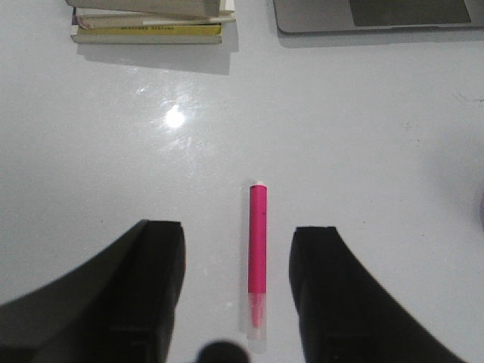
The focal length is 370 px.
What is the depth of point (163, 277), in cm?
9.1
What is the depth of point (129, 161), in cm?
35.2
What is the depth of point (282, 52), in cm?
40.5
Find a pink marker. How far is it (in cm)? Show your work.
Position in the image: (255, 329)
Edges: (256, 340), (257, 183)
Size in the image = √((257 − 256)² + (340 − 183)²) = 157 px
Actual size ≈ 13.1 cm
Depth = focal length × actual size ÷ size in the image = 370 × 13.1 ÷ 157 = 30.9 cm
